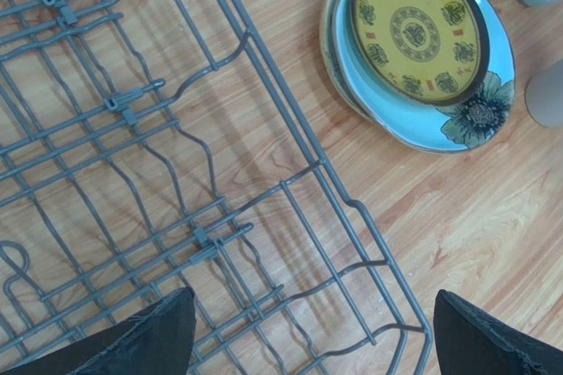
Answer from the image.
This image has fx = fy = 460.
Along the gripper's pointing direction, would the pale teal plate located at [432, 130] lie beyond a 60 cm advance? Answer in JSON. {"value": false}
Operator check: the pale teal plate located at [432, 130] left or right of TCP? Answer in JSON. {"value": "right"}
